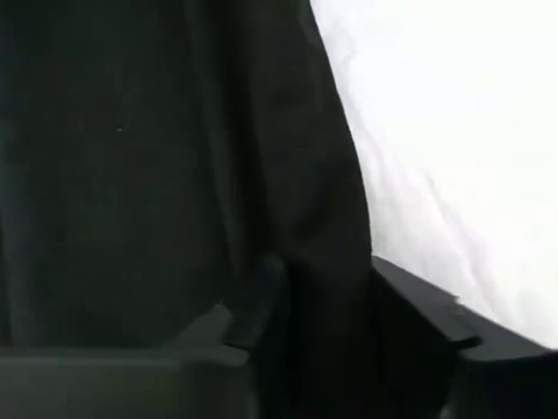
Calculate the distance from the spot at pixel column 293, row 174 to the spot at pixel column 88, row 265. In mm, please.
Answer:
72 mm
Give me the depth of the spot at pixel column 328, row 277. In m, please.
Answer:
0.102 m
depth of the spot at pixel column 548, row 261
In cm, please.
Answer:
9.4 cm
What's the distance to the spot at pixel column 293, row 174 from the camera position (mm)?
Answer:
110 mm
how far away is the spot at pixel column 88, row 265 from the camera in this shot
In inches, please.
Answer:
4.8 in
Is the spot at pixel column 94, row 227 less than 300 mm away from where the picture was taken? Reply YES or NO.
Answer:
YES
